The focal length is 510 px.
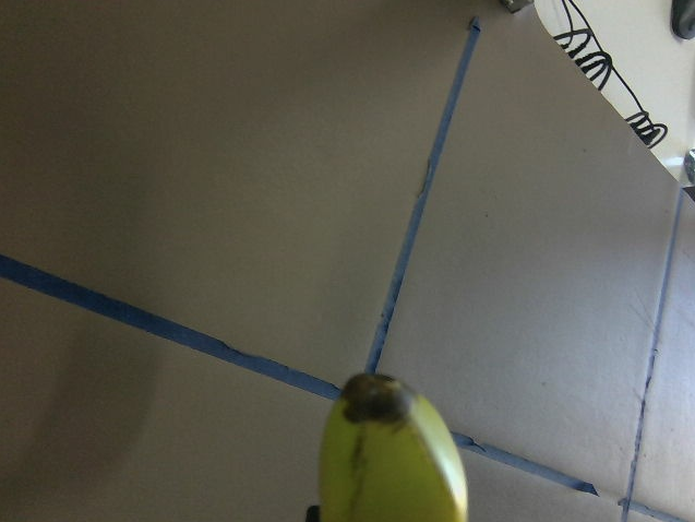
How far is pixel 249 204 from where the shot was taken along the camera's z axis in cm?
31.7

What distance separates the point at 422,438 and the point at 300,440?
0.671 feet

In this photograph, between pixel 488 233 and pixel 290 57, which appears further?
pixel 488 233

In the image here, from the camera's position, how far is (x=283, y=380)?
0.33m

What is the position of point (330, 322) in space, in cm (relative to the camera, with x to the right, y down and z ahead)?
(-1.2, 4.2, 34.7)

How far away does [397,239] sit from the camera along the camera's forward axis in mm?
384

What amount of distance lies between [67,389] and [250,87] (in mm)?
202

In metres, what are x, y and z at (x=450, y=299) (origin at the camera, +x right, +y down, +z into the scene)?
(0.084, 0.032, 0.414)

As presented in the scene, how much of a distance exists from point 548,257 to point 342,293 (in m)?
0.24

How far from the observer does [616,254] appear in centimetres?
56.4

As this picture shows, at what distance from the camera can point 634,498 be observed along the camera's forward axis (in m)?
0.56

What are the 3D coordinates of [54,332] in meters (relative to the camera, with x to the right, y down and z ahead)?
(-0.148, 0.036, 0.255)

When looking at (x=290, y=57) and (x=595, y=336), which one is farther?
(x=595, y=336)

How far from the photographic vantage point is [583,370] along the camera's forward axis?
518 mm

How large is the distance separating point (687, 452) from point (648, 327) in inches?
7.50

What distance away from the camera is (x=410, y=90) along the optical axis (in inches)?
15.64

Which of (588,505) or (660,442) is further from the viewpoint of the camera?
(660,442)

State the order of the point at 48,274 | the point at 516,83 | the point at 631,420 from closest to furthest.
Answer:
the point at 48,274, the point at 516,83, the point at 631,420

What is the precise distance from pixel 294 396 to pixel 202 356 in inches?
2.68

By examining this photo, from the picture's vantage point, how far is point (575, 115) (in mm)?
528

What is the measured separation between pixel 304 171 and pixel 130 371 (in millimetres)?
163

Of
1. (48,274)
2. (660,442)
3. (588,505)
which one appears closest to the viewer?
(48,274)

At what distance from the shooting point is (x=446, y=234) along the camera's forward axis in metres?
0.41
